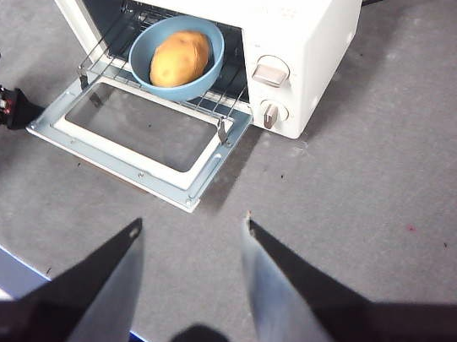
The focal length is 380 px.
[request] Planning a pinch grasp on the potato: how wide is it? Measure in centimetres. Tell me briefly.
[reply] 7 cm or so.
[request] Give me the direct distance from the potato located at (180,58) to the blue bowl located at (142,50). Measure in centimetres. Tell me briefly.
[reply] About 6 cm.
